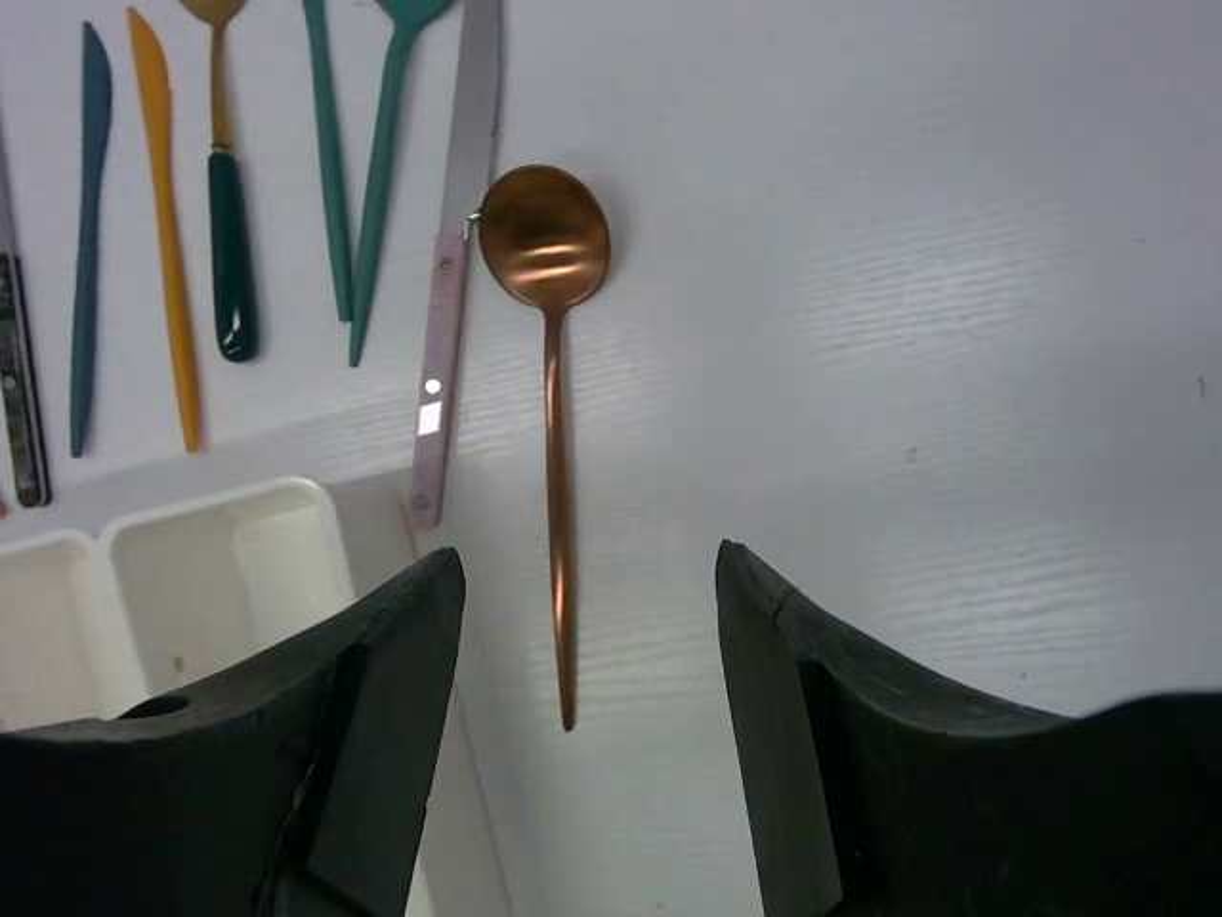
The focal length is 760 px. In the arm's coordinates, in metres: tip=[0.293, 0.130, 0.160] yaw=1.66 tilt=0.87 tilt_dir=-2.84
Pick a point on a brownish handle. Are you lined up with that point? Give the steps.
Brownish handle: pixel (554, 344)
Where the gripper would land, going straight down: (690, 502)
Error right in the image ≈ -0.050 m
Error up in the image ≈ 0.060 m
Image right, in the arm's axes = (cos(yaw), sin(yaw)) = (cos(1.66), sin(1.66)) = (-0.089, 0.996)
Image up, in the arm's axes = (-sin(yaw), cos(yaw)) = (-0.996, -0.089)
Move = error right × image right + error up × image up = -0.050 × (-0.089, 0.996) + 0.060 × (-0.996, -0.089) = (-0.055, -0.055) m
New position = tip + move = (0.293, 0.130) + (-0.055, -0.055) = (0.238, 0.075) m
Distance to move = √((-0.055)² + (-0.055)²) = 0.078 m
Lined up (within 0.02 m)? 0.078 ≥ 0.02, so no
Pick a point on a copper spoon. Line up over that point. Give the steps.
Copper spoon: pixel (545, 237)
Where the gripper would land, going straight down: (690, 502)
Error right in the image ≈ -0.047 m
Error up in the image ≈ 0.096 m
Image right, in the arm's axes = (cos(yaw), sin(yaw)) = (cos(1.66), sin(1.66)) = (-0.089, 0.996)
Image up, in the arm's axes = (-sin(yaw), cos(yaw)) = (-0.996, -0.089)
Move = error right × image right + error up × image up = -0.047 × (-0.089, 0.996) + 0.096 × (-0.996, -0.089) = (-0.091, -0.055) m
New position = tip + move = (0.293, 0.130) + (-0.091, -0.055) = (0.202, 0.075) m
Distance to move = √((-0.091)² + (-0.055)²) = 0.106 m
Lined up before the move (within 0.02 m)? 0.106 ≥ 0.02, so no
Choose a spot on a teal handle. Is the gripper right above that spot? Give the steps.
Teal handle: pixel (231, 243)
Where the gripper would land, going straight down: (690, 502)
Error right in the image ≈ -0.185 m
Error up in the image ≈ 0.106 m
Image right, in the arm's axes = (cos(yaw), sin(yaw)) = (cos(1.66), sin(1.66)) = (-0.089, 0.996)
Image up, in the arm's axes = (-sin(yaw), cos(yaw)) = (-0.996, -0.089)
Move = error right × image right + error up × image up = -0.185 × (-0.089, 0.996) + 0.106 × (-0.996, -0.089) = (-0.089, -0.194) m
New position = tip + move = (0.293, 0.130) + (-0.089, -0.194) = (0.204, -0.064) m
Distance to move = √((-0.089)² + (-0.194)²) = 0.213 m
Lined up (within 0.02 m)? 0.213 ≥ 0.02, so no
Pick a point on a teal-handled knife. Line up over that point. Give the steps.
Teal-handled knife: pixel (96, 65)
Where the gripper would land, going straight down: (690, 502)
Error right in the image ≈ -0.251 m
Error up in the image ≈ 0.187 m
Image right, in the arm's axes = (cos(yaw), sin(yaw)) = (cos(1.66), sin(1.66)) = (-0.089, 0.996)
Image up, in the arm's axes = (-sin(yaw), cos(yaw)) = (-0.996, -0.089)
Move = error right × image right + error up × image up = -0.251 × (-0.089, 0.996) + 0.187 × (-0.996, -0.089) = (-0.164, -0.267) m
New position = tip + move = (0.293, 0.130) + (-0.164, -0.267) = (0.129, -0.137) m
Distance to move = √((-0.164)² + (-0.267)²) = 0.313 m
Lined up before the move (within 0.02 m)? 0.313 ≥ 0.02, so no
